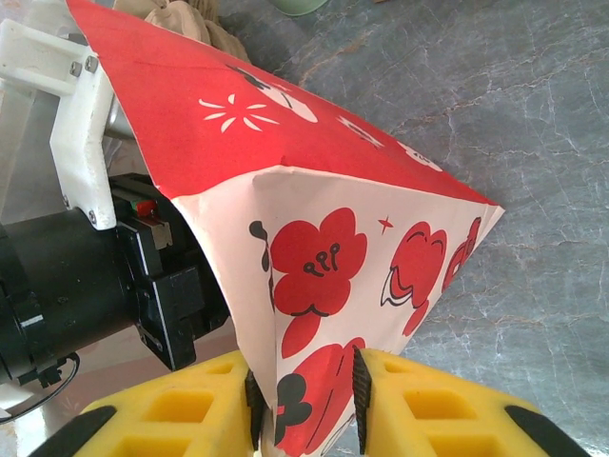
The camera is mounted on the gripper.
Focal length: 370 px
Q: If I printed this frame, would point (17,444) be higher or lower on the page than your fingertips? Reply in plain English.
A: Point (17,444) is lower in the frame.
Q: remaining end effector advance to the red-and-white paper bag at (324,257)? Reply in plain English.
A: For the fingertips to be even with the red-and-white paper bag at (324,257), the arm must advance 26mm.
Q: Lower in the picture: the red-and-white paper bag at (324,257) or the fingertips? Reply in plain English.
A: In the picture, the fingertips appear lower than the red-and-white paper bag at (324,257).
